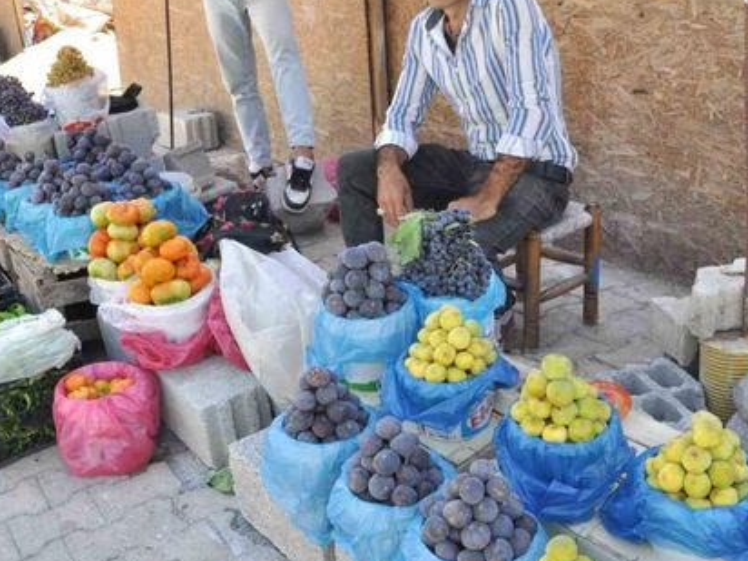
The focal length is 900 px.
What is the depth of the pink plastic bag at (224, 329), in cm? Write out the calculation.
Endpoints: (214, 290), (245, 371)
Real span: about 35.5 cm
Span in pixels = sqrt((245 - 214)^2 + (371 - 290)^2) = 87 px
Distance from the camera = focal length * real span / span in pixels = 900 * 35.5 / 87 = 367.2 cm
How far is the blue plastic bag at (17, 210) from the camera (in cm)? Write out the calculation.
Endpoints: (20, 186), (20, 231)
Real span: about 23.8 cm
Span in pixels = 231 - 186 = 45 px
Distance from the camera = focal length * real span / span in pixels = 900 * 23.8 / 45 = 476.0 cm
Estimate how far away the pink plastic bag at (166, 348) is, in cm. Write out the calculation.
Endpoints: (122, 347), (215, 342)
Real span: about 38.3 cm
Span in pixels = sqrt((215 - 122)^2 + (347 - 342)^2) = 93 px
Distance from the camera = focal length * real span / span in pixels = 900 * 38.3 / 93 = 370.6 cm
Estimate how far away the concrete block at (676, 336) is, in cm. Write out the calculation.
Endpoints: (672, 296), (685, 368)
Real span: about 29.3 cm
Span in pixels = sqrt((685 - 672)^2 + (368 - 296)^2) = 73 px
Distance from the camera = focal length * real span / span in pixels = 900 * 29.3 / 73 = 361.2 cm
